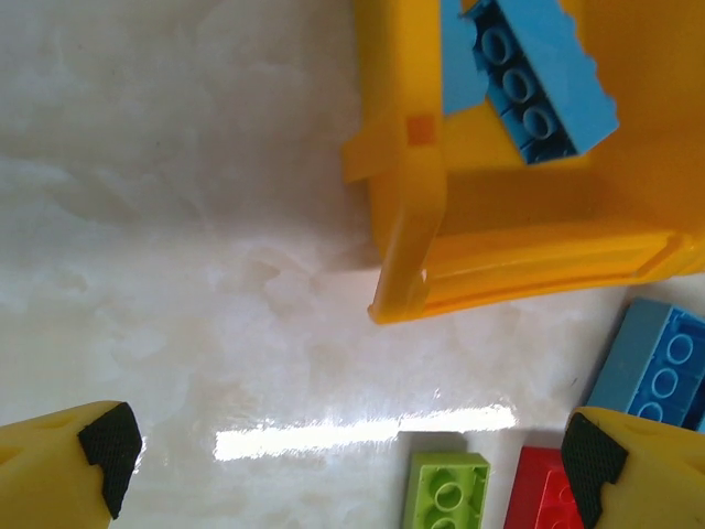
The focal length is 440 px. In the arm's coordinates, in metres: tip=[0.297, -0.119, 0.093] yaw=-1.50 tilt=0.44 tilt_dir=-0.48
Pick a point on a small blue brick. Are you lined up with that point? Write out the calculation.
Small blue brick: at (464, 82)
Where the gripper would land: (300, 337)
Offset right in the image ~ 0.049 m
Offset up in the image ~ 0.091 m
Image right, in the arm's axes = (cos(yaw), sin(yaw)) = (cos(-1.50), sin(-1.50)) = (0.071, -0.997)
Image up, in the arm's axes = (-sin(yaw), cos(yaw)) = (0.997, 0.071)
Move = offset right * image right + offset up * image up = 0.049 * (0.071, -0.997) + 0.091 * (0.997, 0.071) = (0.094, -0.042) m
Goal = tip + move = (0.297, -0.119) + (0.094, -0.042) = (0.391, -0.161) m
Distance to move = sqrt(0.094**2 + (-0.042)**2) = 0.103 m
Lined up (within 0.02 m)? 0.103 >= 0.02, so no
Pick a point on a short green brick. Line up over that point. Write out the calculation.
Short green brick: at (446, 489)
Where the gripper would land: (300, 337)
Offset right in the image ~ 0.062 m
Offset up in the image ~ -0.069 m
Image right, in the arm's axes = (cos(yaw), sin(yaw)) = (cos(-1.50), sin(-1.50)) = (0.071, -0.997)
Image up, in the arm's axes = (-sin(yaw), cos(yaw)) = (0.997, 0.071)
Move = offset right * image right + offset up * image up = 0.062 * (0.071, -0.997) + (-0.069) * (0.997, 0.071) = (-0.064, -0.067) m
Goal = tip + move = (0.297, -0.119) + (-0.064, -0.067) = (0.233, -0.186) m
Distance to move = sqrt((-0.064)**2 + (-0.067)**2) = 0.093 m
Lined up already (within 0.02 m)? 0.093 >= 0.02, so no
